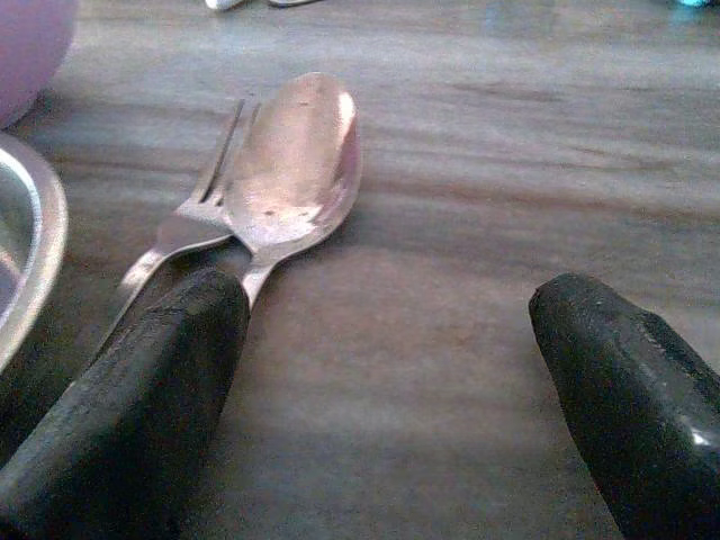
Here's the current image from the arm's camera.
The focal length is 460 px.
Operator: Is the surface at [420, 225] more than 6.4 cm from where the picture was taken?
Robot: Yes.
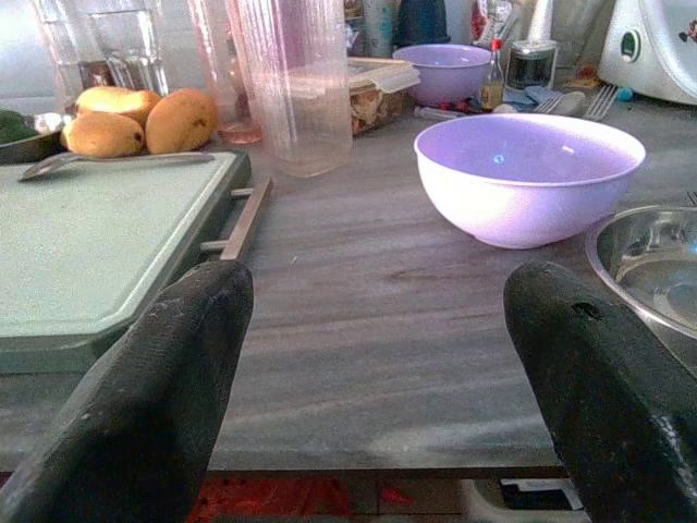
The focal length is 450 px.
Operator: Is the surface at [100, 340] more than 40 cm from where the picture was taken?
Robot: No.
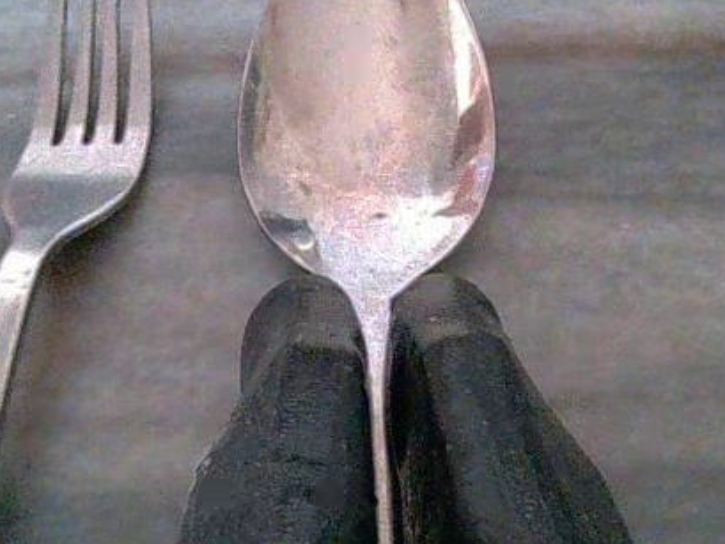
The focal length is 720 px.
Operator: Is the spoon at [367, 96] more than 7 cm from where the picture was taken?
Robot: Yes.
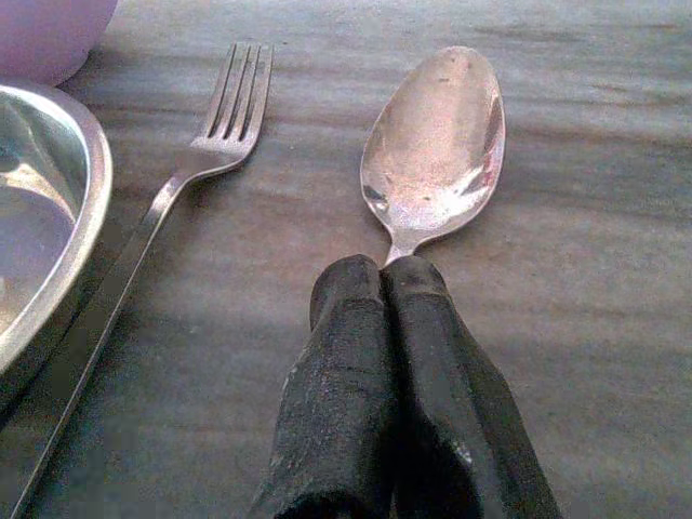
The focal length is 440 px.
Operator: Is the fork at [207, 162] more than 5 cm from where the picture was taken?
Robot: Yes.
